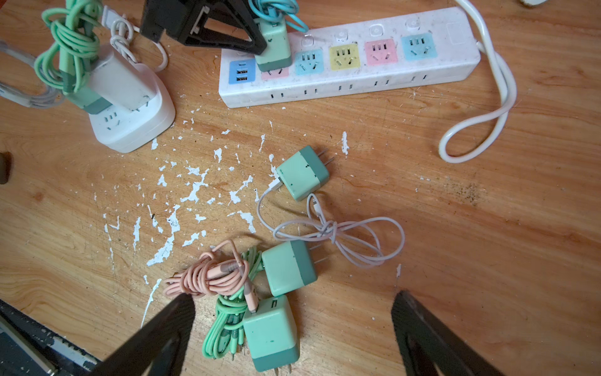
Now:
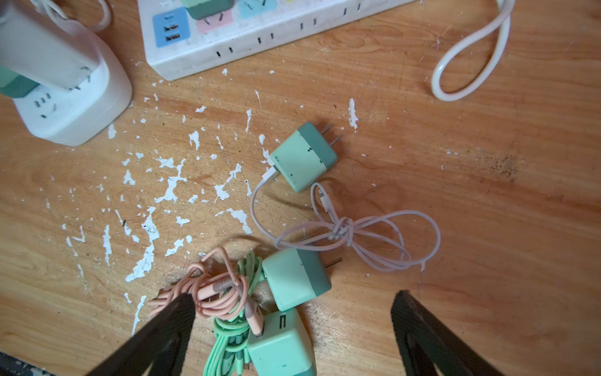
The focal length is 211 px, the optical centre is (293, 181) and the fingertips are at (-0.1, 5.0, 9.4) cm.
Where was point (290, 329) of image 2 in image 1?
[279, 308]
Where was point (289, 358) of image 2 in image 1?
[277, 334]
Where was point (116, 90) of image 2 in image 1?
[164, 113]
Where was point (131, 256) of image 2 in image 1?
[155, 244]
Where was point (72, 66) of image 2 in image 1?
[138, 94]
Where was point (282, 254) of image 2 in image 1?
[278, 247]
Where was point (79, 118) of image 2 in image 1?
[134, 132]
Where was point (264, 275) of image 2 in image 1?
[263, 264]
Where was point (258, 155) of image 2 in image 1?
[267, 169]
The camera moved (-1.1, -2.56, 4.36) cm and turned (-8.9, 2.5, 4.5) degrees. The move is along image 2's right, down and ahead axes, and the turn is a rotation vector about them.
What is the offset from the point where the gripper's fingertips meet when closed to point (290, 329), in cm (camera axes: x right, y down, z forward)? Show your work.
Match in image 1: (279, 308)
Lens distortion: small
Without the rotation = (279, 308) rotated by (8.9, -2.5, -4.5) degrees = (279, 268)
Parallax in y = 268 − 329 = -61 px
Pixels from centre = 268 − 181 = 87 px
Depth = (focal length × move down − pixels from centre × move ahead) / parallax = (211 × (-2.56) − 87 × 4.36) / (-61) = (-540.16 − 379.32) / (-61) = -919.48 / (-61) = 15.1 cm
Right of the camera ≈ -0.2 cm
Down from the camera ≈ 10.0 cm
From the fingertips = (right, down, depth) − fingertips = (-0.2, 10.0, 15.1) − (-0.1, 5.0, 9.4) = (-0.1, 5.0, 5.7) cm
Between the fingers? no
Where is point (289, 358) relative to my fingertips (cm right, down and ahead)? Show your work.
Match in image 1: (277, 334)
Lens distortion: small
Without the rotation = (277, 334) rotated by (8.9, -2.5, -4.5) degrees = (279, 290)
Parallax in y = 290 − 358 = -68 px
Pixels from centre = 290 − 181 = 109 px
Depth = (focal length × move down − pixels from centre × move ahead) / parallax = (211 × (-2.56) − 109 × 4.36) / (-68) = (-540.16 − 475.24) / (-68) = -1015.4 / (-68) = 14.9 cm
Right of the camera ≈ -0.3 cm
Down from the camera ≈ 11.7 cm
From the fingertips = (right, down, depth) − fingertips = (-0.3, 11.7, 14.9) − (-0.1, 5.0, 9.4) = (-0.2, 6.7, 5.5) cm
Between the fingers? no
